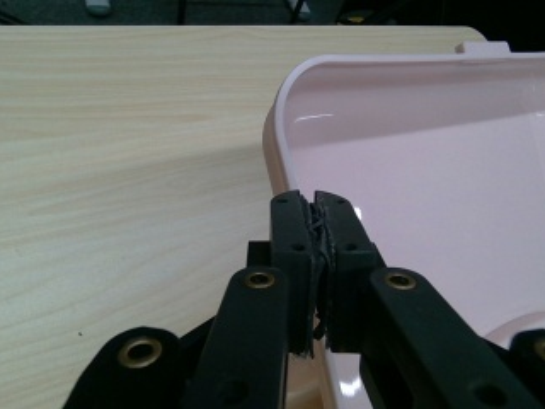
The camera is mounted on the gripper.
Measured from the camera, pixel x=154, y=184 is 28.1 centimetres away.
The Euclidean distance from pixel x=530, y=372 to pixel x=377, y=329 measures 2.4 centimetres.
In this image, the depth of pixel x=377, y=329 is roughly 7.0 centimetres.
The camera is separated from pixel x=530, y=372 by 5.4 centimetres.
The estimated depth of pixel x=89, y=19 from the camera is 116.2 centimetres.
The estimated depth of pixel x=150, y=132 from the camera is 30.1 centimetres.
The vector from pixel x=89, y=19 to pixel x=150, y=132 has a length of 111.5 centimetres.
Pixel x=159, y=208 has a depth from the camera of 27.3 centimetres.
